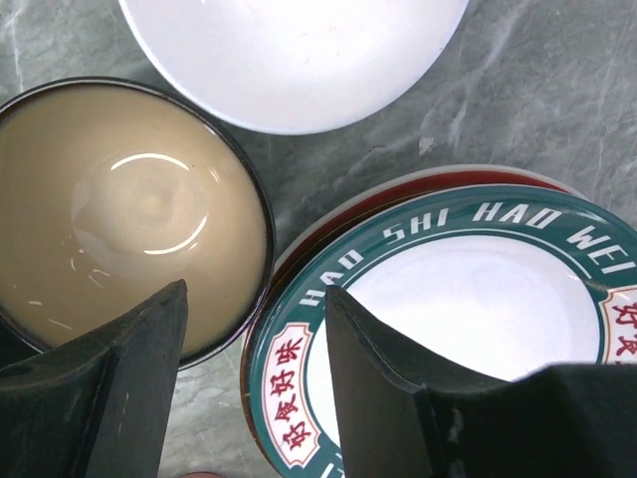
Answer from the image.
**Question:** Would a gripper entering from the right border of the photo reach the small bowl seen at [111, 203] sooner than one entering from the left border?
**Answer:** No

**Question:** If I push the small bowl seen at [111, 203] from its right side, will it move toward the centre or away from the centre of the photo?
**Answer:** Away from the centre

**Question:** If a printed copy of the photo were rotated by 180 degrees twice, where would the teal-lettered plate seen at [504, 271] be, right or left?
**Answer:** Right

